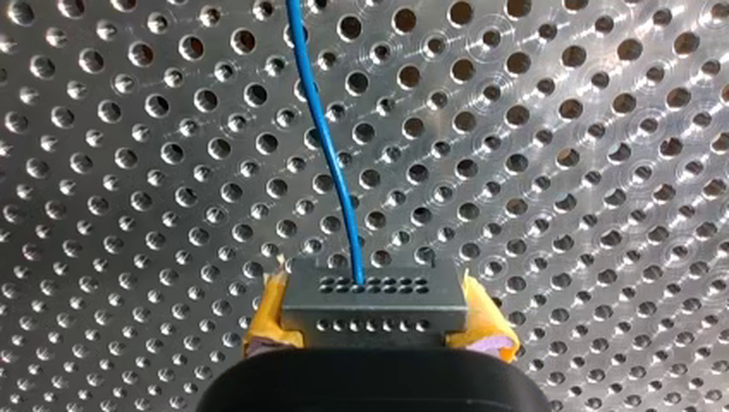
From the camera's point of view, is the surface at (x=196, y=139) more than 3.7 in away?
yes

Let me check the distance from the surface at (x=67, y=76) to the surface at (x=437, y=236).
163 mm

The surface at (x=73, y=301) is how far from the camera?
257 mm

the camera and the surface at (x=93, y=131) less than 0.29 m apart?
yes

